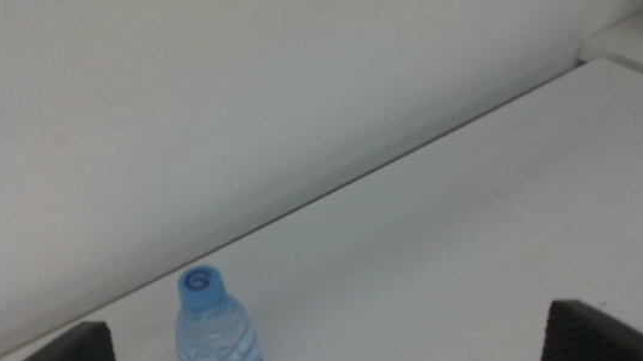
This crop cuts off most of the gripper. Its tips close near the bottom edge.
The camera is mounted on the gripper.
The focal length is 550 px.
Operator: Tell me how far the end effector's fingertips are from the bottle near <218, 351>. I need it in inches. No need to be exact. Number only.
Robot: 13
